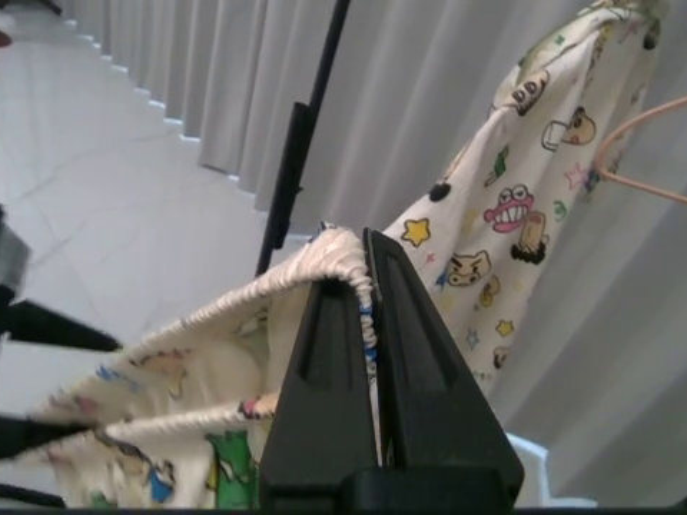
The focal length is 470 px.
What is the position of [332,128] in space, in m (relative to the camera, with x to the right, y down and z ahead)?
(-0.038, -0.418, 1.502)

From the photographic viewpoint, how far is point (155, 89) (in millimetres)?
2321

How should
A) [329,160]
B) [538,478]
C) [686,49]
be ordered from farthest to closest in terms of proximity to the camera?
1. [329,160]
2. [538,478]
3. [686,49]

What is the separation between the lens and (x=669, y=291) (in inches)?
36.88

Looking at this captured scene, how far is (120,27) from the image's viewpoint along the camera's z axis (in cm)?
248.8

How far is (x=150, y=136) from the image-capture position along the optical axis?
2062mm

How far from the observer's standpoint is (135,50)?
2.418m

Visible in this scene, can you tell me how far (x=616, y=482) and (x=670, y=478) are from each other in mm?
115

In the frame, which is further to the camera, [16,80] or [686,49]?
[16,80]

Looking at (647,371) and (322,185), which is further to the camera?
(322,185)

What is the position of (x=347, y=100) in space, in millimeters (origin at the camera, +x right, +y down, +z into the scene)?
(7, -485, 1440)

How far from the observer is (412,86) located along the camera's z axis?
1.280m

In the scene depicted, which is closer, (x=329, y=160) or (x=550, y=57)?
(x=550, y=57)

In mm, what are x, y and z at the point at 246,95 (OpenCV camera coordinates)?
(-377, -629, 1781)

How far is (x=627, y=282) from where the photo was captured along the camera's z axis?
3.229 feet

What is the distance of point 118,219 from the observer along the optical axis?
1.550m

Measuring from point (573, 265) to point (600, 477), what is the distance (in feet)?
1.595

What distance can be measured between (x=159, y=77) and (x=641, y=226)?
2.169m

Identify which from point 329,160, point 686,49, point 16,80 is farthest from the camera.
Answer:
point 16,80

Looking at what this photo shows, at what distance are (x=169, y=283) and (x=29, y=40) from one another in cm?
216.2

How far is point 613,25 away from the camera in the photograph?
1.432 feet

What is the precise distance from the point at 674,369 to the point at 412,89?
35.01 inches

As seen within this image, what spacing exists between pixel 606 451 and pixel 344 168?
102.9 cm
